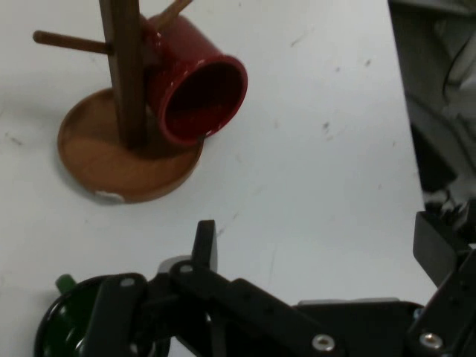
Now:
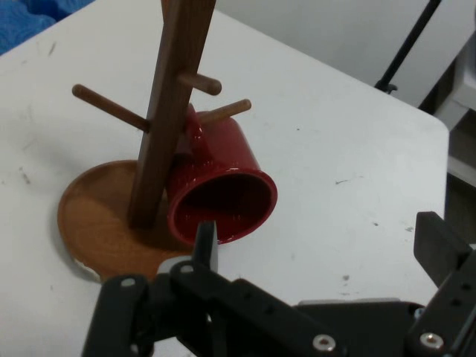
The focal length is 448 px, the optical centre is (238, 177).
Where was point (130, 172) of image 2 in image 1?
[106, 102]
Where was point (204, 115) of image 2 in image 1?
[157, 19]
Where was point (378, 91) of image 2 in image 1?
out of view
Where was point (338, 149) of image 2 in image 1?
[284, 12]
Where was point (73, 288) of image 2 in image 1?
[104, 215]
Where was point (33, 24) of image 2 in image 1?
out of view
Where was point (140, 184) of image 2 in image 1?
[124, 106]
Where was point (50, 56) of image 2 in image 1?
out of view
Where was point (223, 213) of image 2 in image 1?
[204, 107]
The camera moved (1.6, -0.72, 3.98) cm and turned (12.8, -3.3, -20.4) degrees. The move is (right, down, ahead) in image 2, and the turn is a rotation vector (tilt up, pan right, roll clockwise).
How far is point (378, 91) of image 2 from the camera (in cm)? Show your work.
In image 1: out of view, so can't triangulate
Estimated depth ≈ 77.1 cm
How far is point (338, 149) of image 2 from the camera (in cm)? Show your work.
In image 1: (284, 12)
Lens distortion: small
Corrected for the turn = (284, 12) rotated by (-12.8, 3.3, 20.4) degrees = (342, 145)
Shift in x = 342 - 338 = 4 px, too small to triangulate
Estimated depth ≈ 63.4 cm
